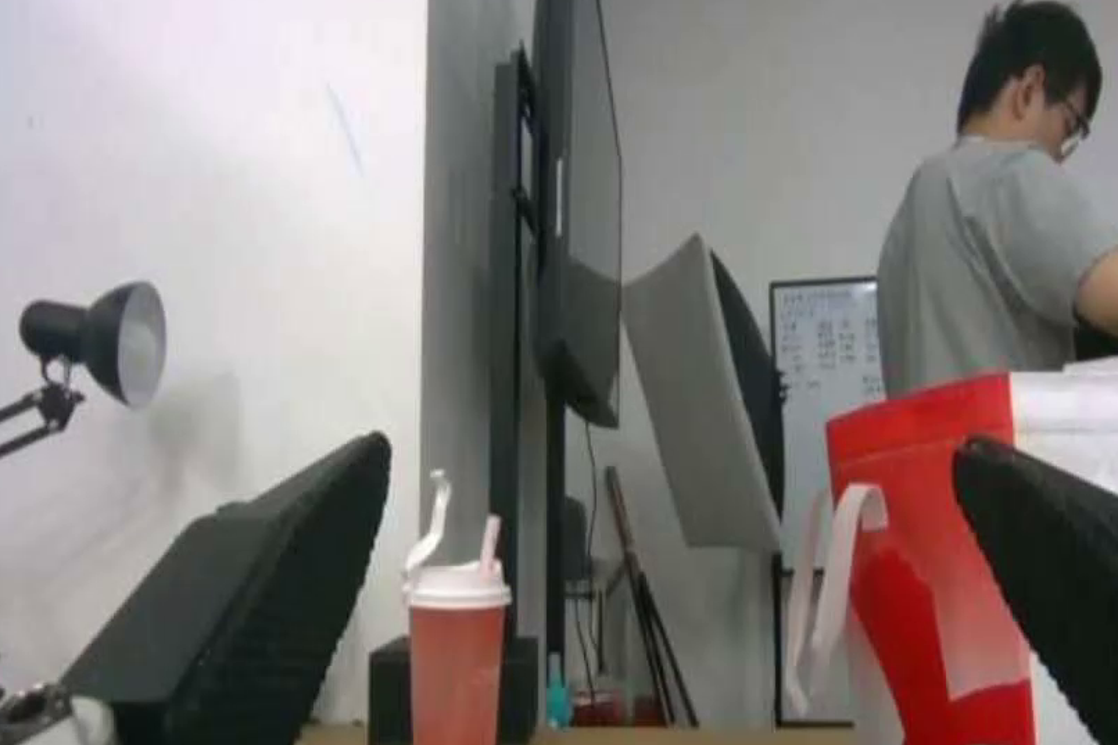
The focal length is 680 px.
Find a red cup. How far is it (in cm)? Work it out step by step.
Position in the image: (458, 602)
Edges: (414, 727), (495, 725)
Size in the image = √((495 - 414)² + (727 - 725)²) = 81 px
True size ≈ 6.5 cm
Depth = focal length · true size / size in the image = 680 · 6.5 / 81 = 54.6 cm
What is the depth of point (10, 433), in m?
1.008
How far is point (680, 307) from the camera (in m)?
1.864
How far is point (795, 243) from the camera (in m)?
3.178
